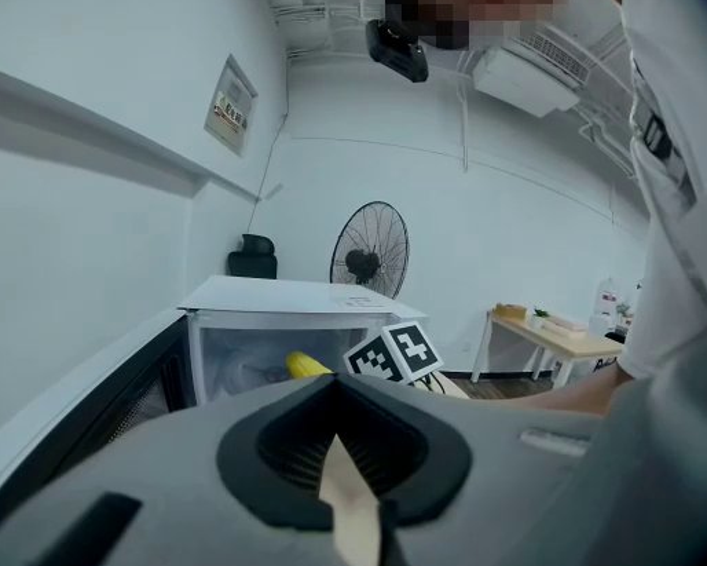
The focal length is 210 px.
1. What's the distance from my viewpoint to pixel (304,128)? Reply in plain English.
The z-distance from the camera to pixel (304,128) is 5.2ft.
2. How far does the camera sit from pixel (413,123)? Reply in plain English.
Seen from the camera, pixel (413,123) lies at a depth of 5.2ft.
3. What distance is pixel (223,347) from the camera at? Reply in plain English.
The camera sees pixel (223,347) at a depth of 1.6ft.
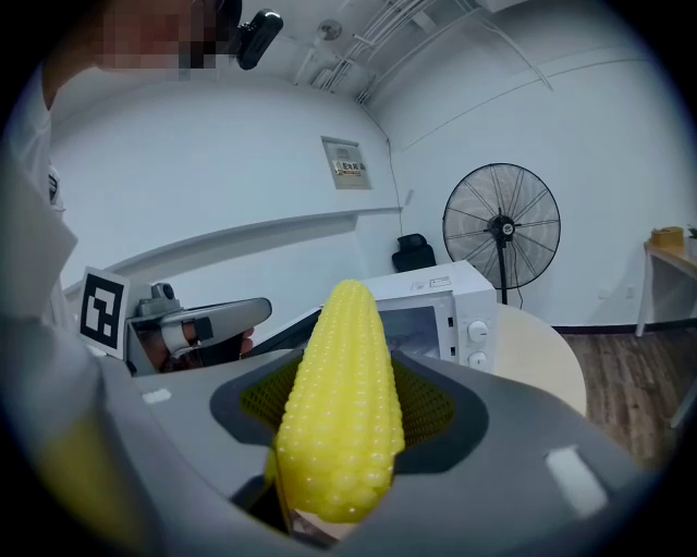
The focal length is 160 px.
4. What's the distance from my viewpoint to pixel (270,265)? Reply in plain English.
The z-distance from the camera to pixel (270,265) is 3.6ft.
5. How far does the camera sit from pixel (330,205)? Reply in plain English.
Seen from the camera, pixel (330,205) lies at a depth of 4.0ft.
6. What distance is pixel (340,265) from the camera at? Reply in plain English.
The camera sees pixel (340,265) at a depth of 4.6ft.
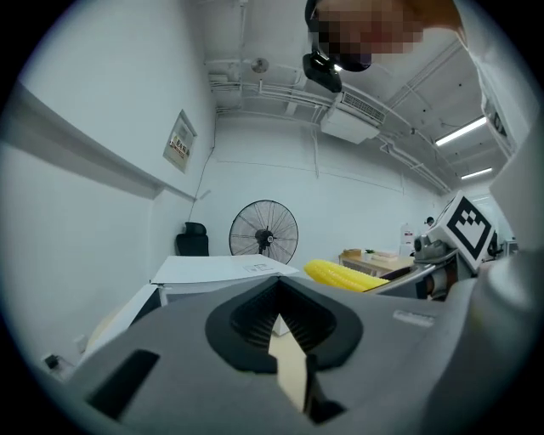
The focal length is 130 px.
7. What's the distance from my viewpoint to pixel (335,159)? Reply in plain English.
The z-distance from the camera to pixel (335,159) is 7.0ft.
8. How far does the camera sit from pixel (325,163)? Reply in plain English.
Seen from the camera, pixel (325,163) lies at a depth of 6.8ft.
9. What distance is pixel (253,278) from the camera at? Reply in plain English.
The camera sees pixel (253,278) at a depth of 1.1ft.
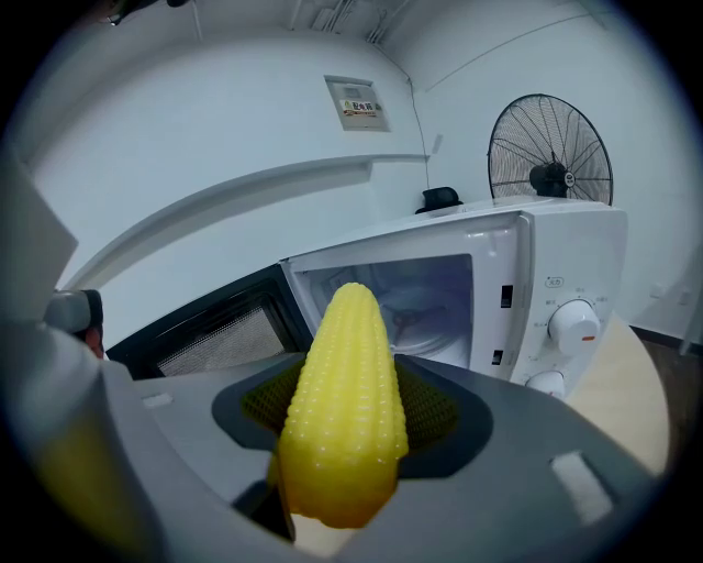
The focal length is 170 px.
10. What's the distance from my viewpoint to pixel (361,254)? Reply in plain English.
The z-distance from the camera to pixel (361,254) is 0.6ft.
11. How far does the camera sit from pixel (447,154)? Reply in plain English.
Seen from the camera, pixel (447,154) lies at a depth of 3.8ft.
12. What distance is pixel (446,136) from the camera at? Reply in plain English.
The camera sees pixel (446,136) at a depth of 3.5ft.
